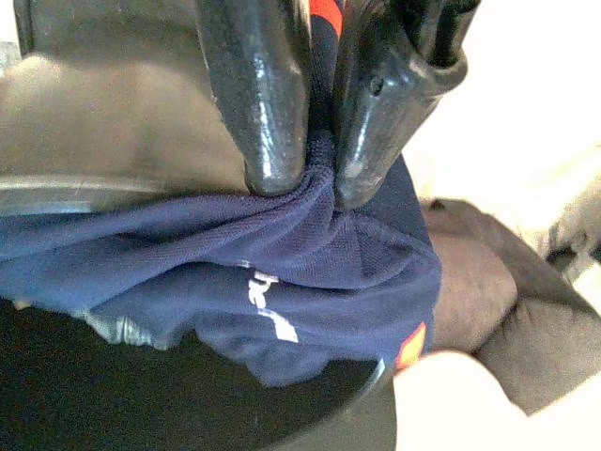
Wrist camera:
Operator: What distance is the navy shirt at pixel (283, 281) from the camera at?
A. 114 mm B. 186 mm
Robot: A
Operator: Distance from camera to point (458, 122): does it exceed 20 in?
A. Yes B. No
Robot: A
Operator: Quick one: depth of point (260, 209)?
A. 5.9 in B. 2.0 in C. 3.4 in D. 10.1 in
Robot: C
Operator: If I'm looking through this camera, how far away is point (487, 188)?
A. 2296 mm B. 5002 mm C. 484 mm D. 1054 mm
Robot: D
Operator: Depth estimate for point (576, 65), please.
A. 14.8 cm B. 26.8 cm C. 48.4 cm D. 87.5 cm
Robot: D
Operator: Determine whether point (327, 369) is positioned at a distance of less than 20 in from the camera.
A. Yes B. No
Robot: A
